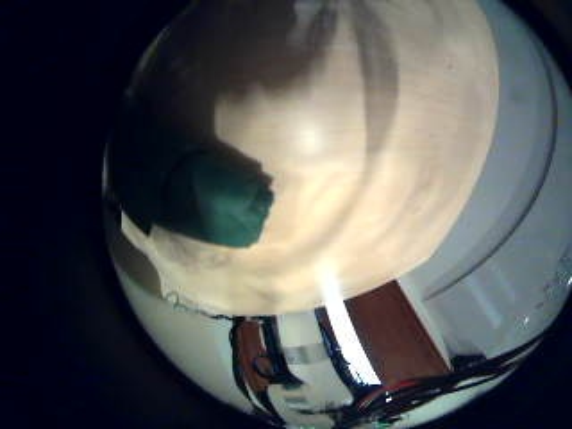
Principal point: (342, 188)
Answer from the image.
nearer to lens (pixel (269, 288) / pixel (313, 236)): pixel (313, 236)
pixel (442, 170)–pixel (329, 193) distance: 0.09 m
pixel (358, 170) distance from lens: 0.07 m
deeper of pixel (442, 170) and pixel (301, 290): pixel (301, 290)
